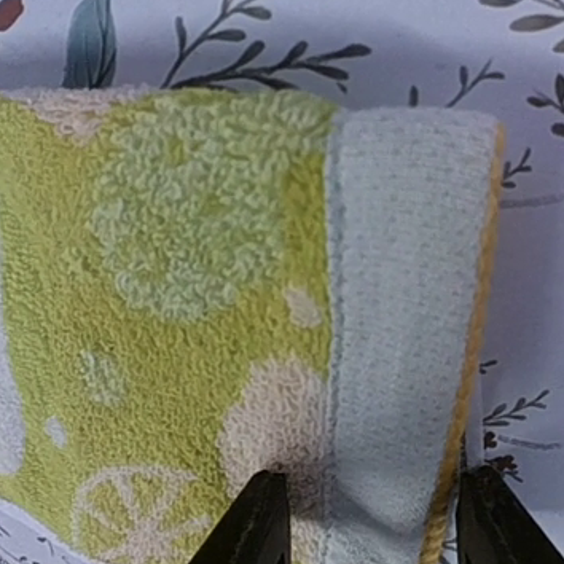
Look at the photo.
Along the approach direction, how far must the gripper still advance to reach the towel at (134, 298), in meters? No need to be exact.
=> 0.01 m.
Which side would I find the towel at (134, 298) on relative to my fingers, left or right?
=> Left.
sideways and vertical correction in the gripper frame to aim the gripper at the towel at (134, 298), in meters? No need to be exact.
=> 0.04 m left and 0.04 m up.
